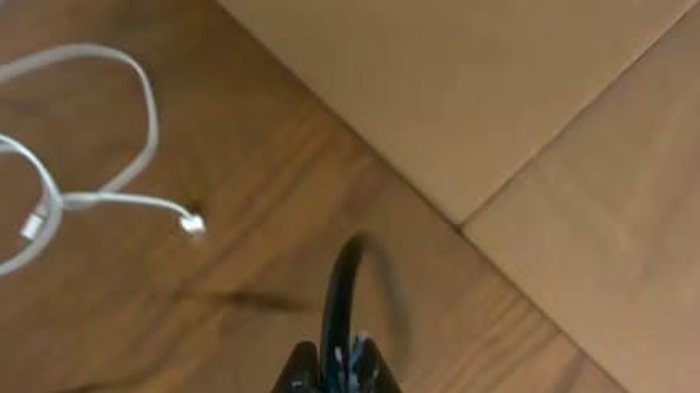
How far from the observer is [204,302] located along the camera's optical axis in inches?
15.06

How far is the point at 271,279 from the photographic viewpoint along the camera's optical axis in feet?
1.28

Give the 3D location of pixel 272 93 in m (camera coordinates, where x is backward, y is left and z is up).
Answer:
(-0.434, 0.063, 0.083)

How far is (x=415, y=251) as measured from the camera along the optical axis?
404 millimetres

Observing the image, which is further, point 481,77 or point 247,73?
point 247,73

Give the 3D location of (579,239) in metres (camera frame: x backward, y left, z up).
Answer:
(-0.295, -0.123, -0.023)

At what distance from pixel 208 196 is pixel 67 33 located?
7.59 inches

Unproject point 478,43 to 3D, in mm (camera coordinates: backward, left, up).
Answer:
(-246, -58, 69)

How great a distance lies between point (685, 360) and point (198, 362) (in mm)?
300

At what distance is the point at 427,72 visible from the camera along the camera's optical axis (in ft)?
0.96

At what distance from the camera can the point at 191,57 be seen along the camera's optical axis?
440mm

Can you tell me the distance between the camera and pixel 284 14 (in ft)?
1.23

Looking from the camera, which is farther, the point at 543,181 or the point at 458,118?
the point at 458,118

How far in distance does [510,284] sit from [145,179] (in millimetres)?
286

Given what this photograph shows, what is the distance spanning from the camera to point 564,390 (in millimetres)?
380

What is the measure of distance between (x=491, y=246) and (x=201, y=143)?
23.3 centimetres

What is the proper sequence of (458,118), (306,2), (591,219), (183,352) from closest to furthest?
(591,219) → (458,118) → (306,2) → (183,352)

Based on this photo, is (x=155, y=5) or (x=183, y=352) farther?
(x=155, y=5)

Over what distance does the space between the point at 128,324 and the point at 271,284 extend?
0.345ft

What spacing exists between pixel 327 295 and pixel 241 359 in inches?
2.94

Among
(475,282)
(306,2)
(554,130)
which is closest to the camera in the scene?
(554,130)

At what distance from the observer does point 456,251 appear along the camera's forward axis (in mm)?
406

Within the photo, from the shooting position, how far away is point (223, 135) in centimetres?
42.2
